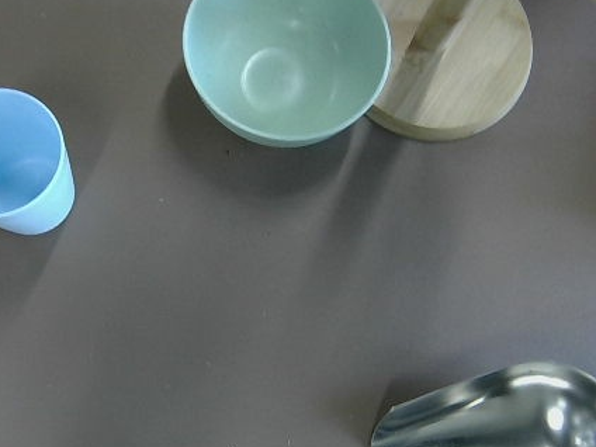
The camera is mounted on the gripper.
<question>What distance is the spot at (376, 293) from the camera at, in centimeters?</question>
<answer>approx. 45.1 centimeters</answer>
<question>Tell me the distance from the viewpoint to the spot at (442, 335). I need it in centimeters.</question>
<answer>approx. 45.0 centimeters</answer>
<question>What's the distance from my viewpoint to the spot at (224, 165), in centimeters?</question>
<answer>approx. 46.0 centimeters</answer>
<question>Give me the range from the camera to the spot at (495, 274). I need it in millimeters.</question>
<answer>approx. 466 millimeters</answer>
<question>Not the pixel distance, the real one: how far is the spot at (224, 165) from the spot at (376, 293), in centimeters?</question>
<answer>approx. 13.8 centimeters</answer>
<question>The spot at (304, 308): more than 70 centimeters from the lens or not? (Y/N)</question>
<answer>N</answer>
